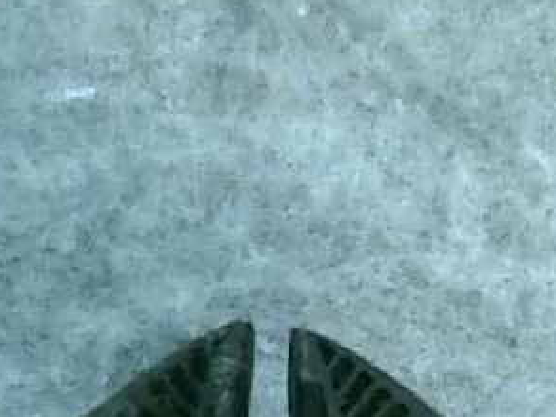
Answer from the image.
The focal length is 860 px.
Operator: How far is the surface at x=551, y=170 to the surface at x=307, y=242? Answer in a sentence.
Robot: They're about 0.042 m apart.
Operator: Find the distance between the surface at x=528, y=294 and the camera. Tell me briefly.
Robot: 0.135 m, roughly.
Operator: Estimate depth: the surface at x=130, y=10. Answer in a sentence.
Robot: It's 0.137 m away.
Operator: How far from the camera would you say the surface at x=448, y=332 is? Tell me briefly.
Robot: Around 0.134 m.
